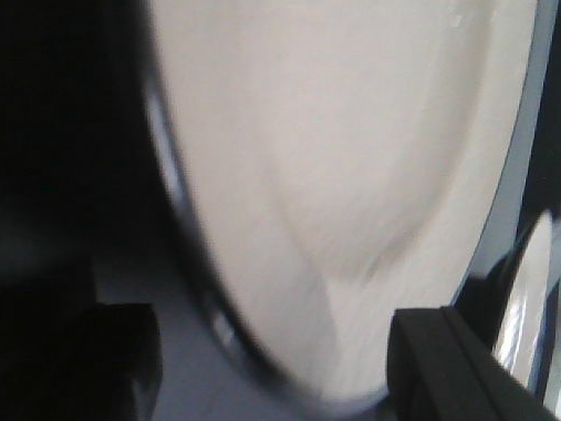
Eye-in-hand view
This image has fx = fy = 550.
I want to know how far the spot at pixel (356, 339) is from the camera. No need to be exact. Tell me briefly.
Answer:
Maybe 15 cm.
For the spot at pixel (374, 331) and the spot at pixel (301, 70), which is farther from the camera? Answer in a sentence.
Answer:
The spot at pixel (374, 331) is deeper.
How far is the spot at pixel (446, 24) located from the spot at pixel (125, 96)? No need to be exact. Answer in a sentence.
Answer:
I'd say 16 cm.
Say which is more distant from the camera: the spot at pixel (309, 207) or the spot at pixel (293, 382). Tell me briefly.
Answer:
the spot at pixel (309, 207)
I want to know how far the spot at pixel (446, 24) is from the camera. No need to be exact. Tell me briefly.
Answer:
Roughly 21 cm.
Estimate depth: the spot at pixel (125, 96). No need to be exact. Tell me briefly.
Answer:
Around 10 cm.
